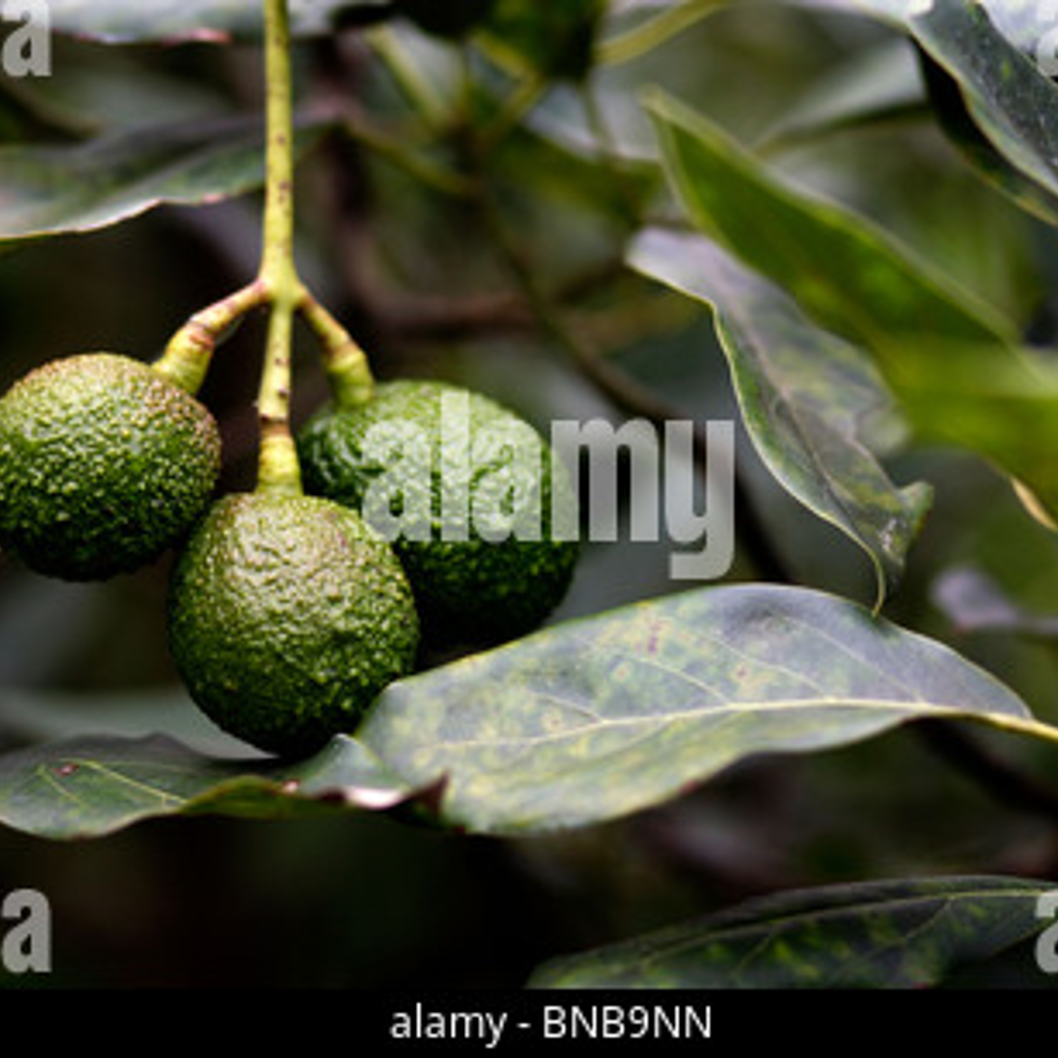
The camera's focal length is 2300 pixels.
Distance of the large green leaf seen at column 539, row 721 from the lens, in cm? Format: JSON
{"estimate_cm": 47.5}
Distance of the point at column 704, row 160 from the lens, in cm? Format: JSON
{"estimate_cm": 50.9}
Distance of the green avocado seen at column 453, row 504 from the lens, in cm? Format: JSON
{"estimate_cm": 52.1}
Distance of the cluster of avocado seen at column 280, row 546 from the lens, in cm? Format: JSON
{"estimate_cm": 48.8}
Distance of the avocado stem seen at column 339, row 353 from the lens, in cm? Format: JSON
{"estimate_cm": 54.0}
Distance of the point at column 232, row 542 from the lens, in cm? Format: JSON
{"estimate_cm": 49.1}
